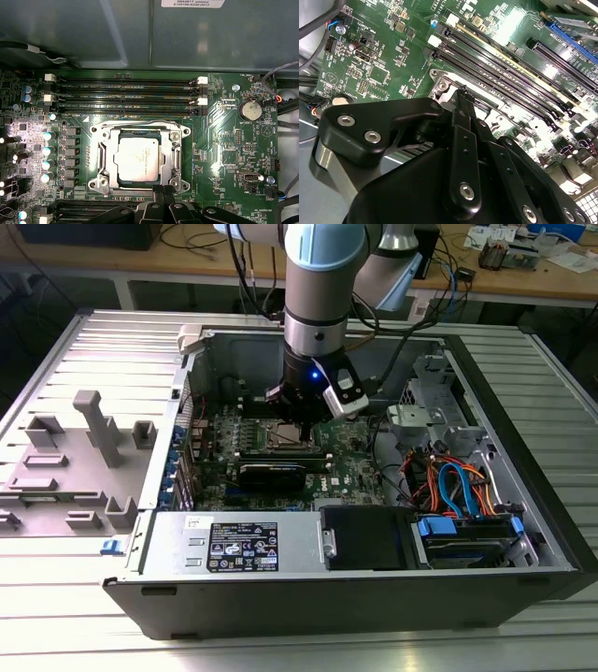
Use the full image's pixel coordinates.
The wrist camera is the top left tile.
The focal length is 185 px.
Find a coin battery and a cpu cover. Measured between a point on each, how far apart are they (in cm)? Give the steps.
Coin battery: pixel (251, 111), depth ~ 18.6 cm
Cpu cover: pixel (173, 156), depth ~ 18.3 cm
Gap across the image ~ 9.0 cm
Depth gap = 18.6 - 18.3 = 0.3 cm
Distance = sqrt(gap across the image**2 + depth gap**2) = sqrt(9.0**2 + 0.3**2) = 9.0 cm
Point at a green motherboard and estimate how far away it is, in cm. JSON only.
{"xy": [224, 140], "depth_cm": 19.0}
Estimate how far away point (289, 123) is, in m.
0.20
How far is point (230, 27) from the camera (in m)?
0.11
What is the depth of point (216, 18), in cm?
10.2
